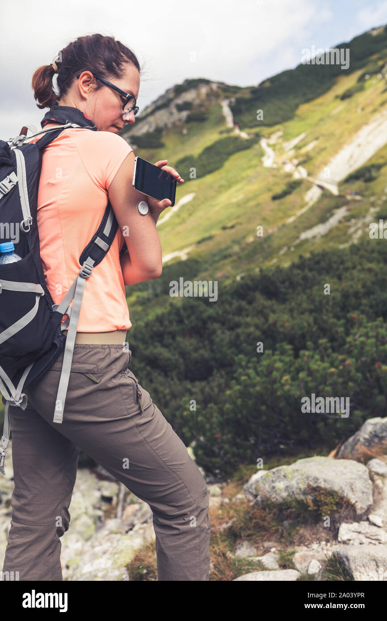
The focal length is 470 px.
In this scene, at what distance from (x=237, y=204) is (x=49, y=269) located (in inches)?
1390

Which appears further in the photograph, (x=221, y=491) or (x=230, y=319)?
(x=230, y=319)

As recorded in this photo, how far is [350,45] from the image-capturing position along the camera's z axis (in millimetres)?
54219

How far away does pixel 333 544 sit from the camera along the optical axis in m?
3.47

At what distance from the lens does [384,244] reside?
11.6 m

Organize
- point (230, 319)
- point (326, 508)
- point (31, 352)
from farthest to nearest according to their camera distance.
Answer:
point (230, 319), point (326, 508), point (31, 352)

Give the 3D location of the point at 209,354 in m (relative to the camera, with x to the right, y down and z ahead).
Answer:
(0.33, 0.89, 9.55)

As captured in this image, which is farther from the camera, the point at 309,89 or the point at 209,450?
the point at 309,89

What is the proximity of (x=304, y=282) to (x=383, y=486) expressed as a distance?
7.70m

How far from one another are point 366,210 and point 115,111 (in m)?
19.7

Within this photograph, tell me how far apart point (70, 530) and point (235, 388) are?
3.70 metres

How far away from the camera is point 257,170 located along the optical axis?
4178 centimetres

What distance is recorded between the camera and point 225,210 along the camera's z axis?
3675 centimetres

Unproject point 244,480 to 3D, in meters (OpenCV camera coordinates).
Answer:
(0.64, 2.12, 5.87)

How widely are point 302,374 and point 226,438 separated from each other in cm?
136

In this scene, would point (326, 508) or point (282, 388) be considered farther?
point (282, 388)

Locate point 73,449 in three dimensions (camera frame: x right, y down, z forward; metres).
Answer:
(-0.58, 0.67, 2.27)

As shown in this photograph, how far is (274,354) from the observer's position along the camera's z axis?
7543 mm

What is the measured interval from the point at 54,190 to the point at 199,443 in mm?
5196

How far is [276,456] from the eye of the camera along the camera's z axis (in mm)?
6059

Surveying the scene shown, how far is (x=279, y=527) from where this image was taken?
3.83 m

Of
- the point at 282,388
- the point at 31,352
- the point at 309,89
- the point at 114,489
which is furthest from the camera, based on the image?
the point at 309,89

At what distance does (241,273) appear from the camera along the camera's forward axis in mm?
20172
